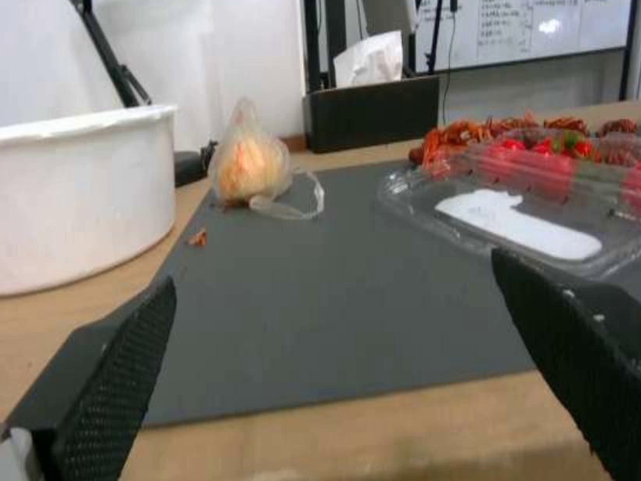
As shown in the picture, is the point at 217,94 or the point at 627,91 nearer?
the point at 217,94

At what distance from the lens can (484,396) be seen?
155mm

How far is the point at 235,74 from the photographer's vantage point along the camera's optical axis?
2.192 feet

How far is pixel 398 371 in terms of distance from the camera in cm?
17.0

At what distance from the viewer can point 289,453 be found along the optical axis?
0.138 metres

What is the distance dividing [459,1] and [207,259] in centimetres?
252.8

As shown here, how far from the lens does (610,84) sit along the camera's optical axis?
2820 millimetres

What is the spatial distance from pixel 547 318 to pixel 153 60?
2.410 feet

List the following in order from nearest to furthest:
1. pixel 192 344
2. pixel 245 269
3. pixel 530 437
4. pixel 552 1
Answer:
pixel 530 437
pixel 192 344
pixel 245 269
pixel 552 1

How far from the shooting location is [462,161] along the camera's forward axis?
39.1 centimetres

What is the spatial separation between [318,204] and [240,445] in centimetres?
23.4

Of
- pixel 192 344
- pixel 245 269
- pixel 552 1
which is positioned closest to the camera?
pixel 192 344

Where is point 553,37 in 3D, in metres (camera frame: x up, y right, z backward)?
(0.976, 1.487, -2.516)

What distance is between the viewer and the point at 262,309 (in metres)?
0.226

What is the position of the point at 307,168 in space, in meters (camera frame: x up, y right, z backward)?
(0.081, -0.022, -0.569)

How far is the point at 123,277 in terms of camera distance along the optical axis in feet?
0.944

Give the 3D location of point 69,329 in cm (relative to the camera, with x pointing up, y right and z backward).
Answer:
(-4.2, -16.0, -23.0)

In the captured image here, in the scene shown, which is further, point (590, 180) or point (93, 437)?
point (590, 180)

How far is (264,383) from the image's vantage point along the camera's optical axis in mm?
171

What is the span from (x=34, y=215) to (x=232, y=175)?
182 mm

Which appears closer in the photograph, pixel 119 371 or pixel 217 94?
pixel 119 371

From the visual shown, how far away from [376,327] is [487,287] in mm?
72

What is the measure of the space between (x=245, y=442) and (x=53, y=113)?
738 millimetres
